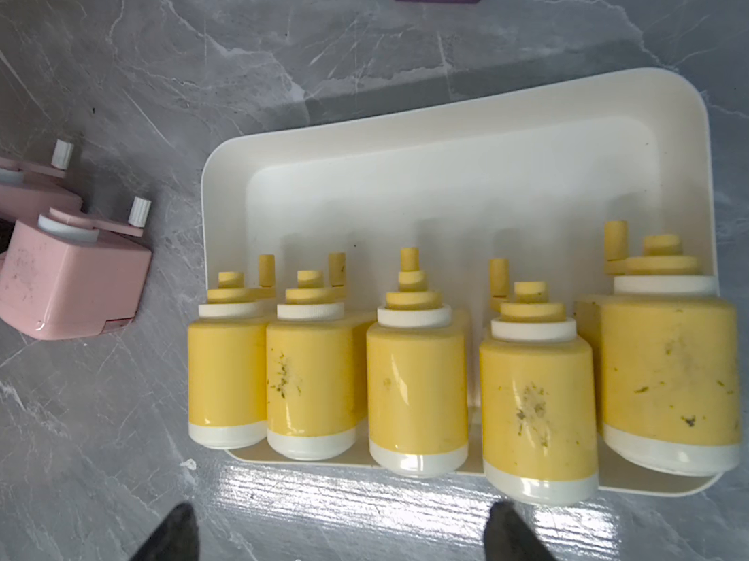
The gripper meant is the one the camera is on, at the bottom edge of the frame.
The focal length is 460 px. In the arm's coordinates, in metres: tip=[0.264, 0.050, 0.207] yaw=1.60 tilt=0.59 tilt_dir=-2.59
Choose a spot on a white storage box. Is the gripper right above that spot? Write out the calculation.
White storage box: at (446, 152)
Where the gripper would land: (425, 402)
Offset right in the image ≈ 0.002 m
Offset up in the image ≈ 0.124 m
Image right, in the arm's axes = (cos(yaw), sin(yaw)) = (cos(1.60), sin(1.60)) = (-0.029, 1.000)
Image up, in the arm's axes = (-sin(yaw), cos(yaw)) = (-1.000, -0.029)
Move = offset right · image right + offset up · image up = 0.002 · (-0.029, 1.000) + 0.124 · (-1.000, -0.029) = (-0.124, -0.002) m
Target = tip + move = (0.264, 0.050) + (-0.124, -0.002) = (0.140, 0.048) m
Distance to move = √((-0.124)² + (-0.002)²) = 0.124 m
Lined up (within 0.02 m)? 0.124 ≥ 0.02, so no
